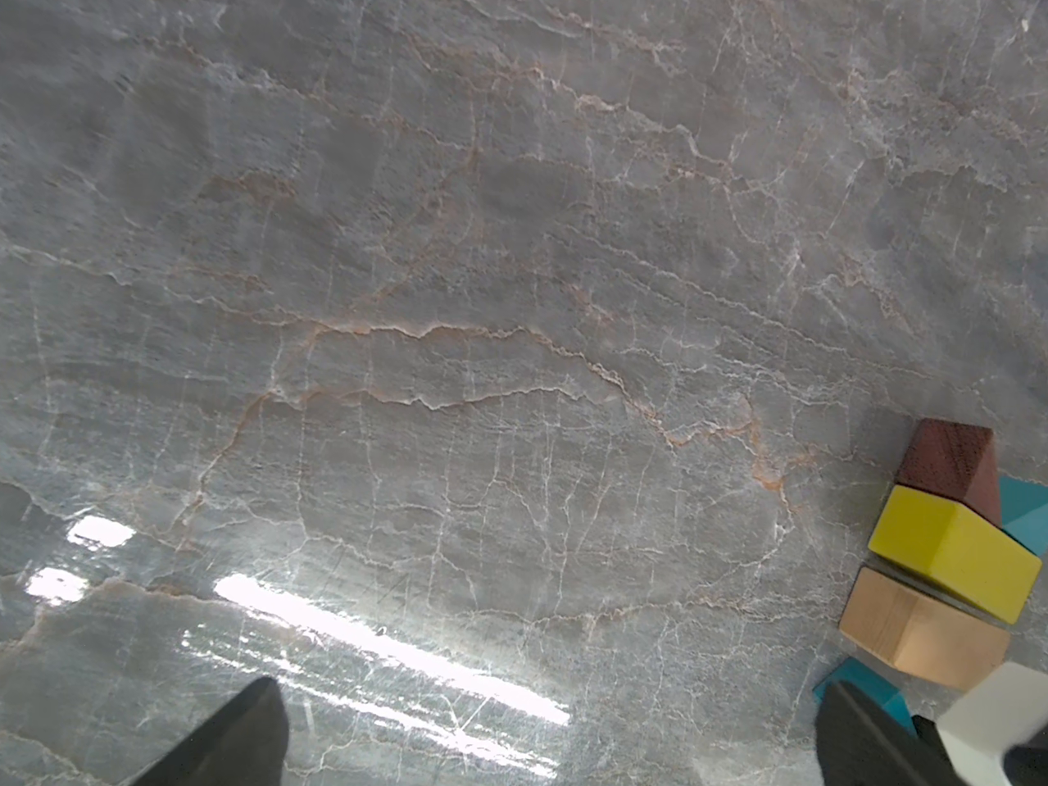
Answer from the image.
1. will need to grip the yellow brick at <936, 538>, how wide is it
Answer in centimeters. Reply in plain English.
I'd put it at 3.0 centimetres.
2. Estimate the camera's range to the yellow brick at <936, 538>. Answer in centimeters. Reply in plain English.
The camera is 21.6 centimetres from the yellow brick at <936, 538>.
